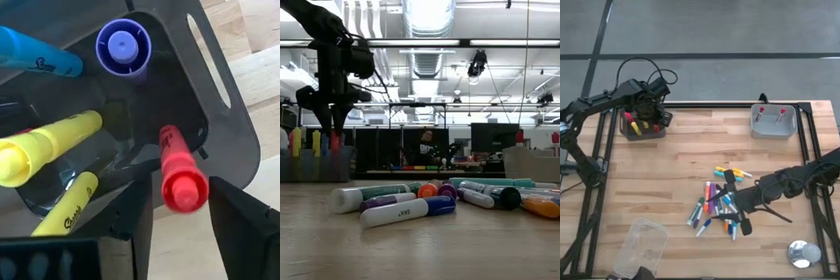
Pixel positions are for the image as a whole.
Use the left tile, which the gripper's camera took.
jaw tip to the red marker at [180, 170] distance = 0.017 m
